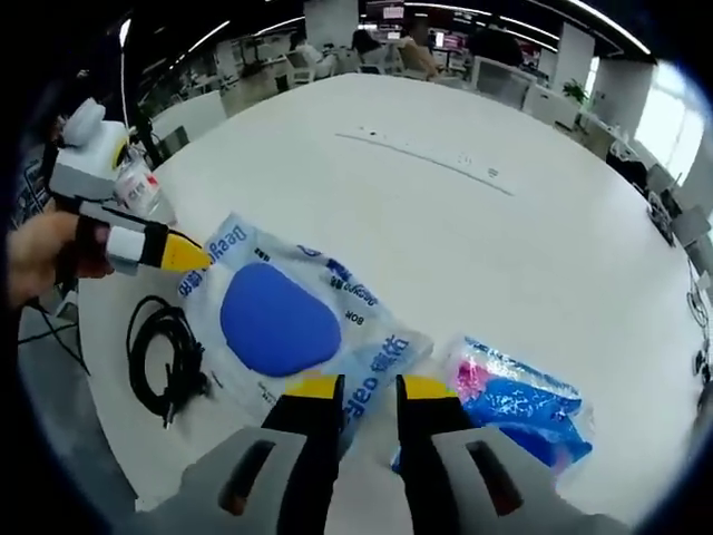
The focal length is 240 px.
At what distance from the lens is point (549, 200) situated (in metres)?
0.255

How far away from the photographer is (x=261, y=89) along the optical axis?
3.421 metres

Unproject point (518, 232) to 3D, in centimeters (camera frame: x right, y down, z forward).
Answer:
(16.6, -4.3, 21.8)

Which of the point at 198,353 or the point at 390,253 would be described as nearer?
the point at 198,353

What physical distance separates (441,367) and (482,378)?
32mm

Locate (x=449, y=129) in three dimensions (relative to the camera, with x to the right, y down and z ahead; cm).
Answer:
(15.2, -26.3, 35.9)

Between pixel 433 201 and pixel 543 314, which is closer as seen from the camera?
pixel 543 314

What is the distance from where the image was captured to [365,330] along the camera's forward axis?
0.510ft

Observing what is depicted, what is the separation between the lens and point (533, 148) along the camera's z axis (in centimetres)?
35.1

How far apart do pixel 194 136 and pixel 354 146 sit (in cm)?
192.1

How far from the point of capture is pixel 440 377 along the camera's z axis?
0.478 feet

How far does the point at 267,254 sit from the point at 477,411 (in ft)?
0.663

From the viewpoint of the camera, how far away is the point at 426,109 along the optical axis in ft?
1.390

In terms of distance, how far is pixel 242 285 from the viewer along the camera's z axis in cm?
17.5

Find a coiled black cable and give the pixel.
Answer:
(167, 361)

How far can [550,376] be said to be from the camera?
0.443ft

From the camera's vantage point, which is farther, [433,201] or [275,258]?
[433,201]

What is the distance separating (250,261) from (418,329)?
0.502 feet
